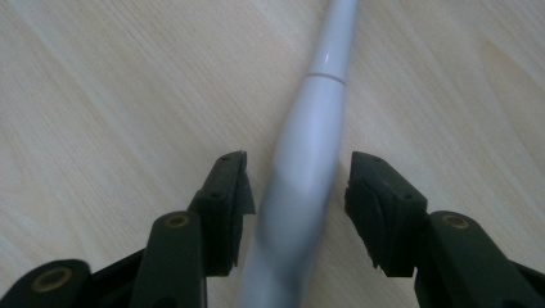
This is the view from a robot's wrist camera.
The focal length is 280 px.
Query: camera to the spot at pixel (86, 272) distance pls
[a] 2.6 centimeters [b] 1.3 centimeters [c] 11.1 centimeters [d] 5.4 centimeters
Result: [d] 5.4 centimeters
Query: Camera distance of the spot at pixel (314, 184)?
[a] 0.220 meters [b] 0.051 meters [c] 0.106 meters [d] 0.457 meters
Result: [c] 0.106 meters
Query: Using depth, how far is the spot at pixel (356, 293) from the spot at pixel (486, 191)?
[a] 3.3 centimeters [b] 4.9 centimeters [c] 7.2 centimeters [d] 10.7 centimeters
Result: [c] 7.2 centimeters
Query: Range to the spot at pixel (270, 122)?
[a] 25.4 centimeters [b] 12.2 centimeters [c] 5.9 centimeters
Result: [b] 12.2 centimeters
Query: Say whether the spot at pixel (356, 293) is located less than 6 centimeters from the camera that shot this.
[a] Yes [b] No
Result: [b] No
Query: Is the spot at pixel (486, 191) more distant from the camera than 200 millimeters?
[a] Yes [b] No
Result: [b] No
